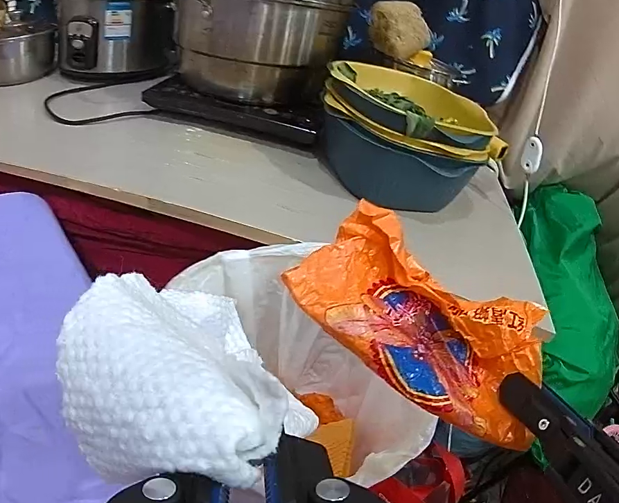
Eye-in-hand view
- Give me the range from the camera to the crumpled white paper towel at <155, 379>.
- about 8.8 cm
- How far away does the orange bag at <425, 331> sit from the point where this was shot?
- about 20.6 cm
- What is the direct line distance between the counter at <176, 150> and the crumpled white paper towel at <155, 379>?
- about 49.9 cm
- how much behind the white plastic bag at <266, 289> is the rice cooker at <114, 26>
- about 20.0 cm
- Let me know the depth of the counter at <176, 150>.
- about 53.9 cm
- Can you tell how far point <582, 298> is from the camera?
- about 59.4 cm
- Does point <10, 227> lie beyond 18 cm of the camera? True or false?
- true
